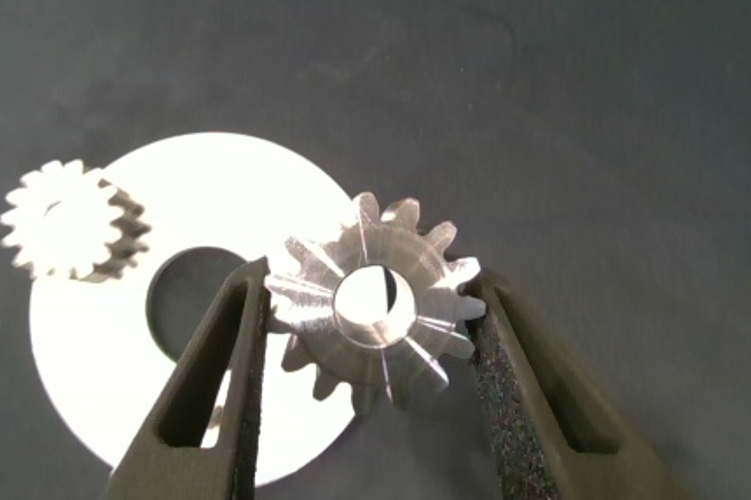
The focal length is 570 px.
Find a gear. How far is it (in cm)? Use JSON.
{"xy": [376, 352], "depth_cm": 10.4}
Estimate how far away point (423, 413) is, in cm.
22.8
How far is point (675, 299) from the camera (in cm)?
22.7
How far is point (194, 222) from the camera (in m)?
0.222
